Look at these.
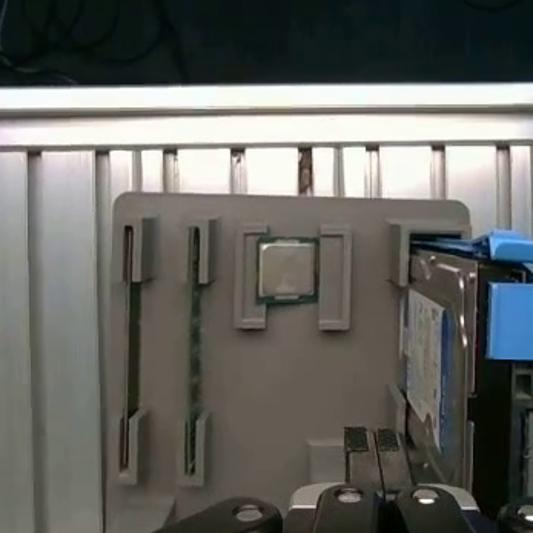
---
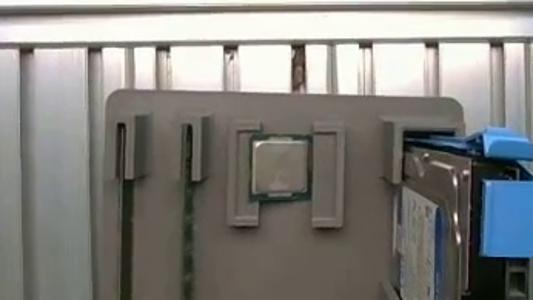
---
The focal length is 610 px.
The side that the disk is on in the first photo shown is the right.
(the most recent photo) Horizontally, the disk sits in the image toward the right.
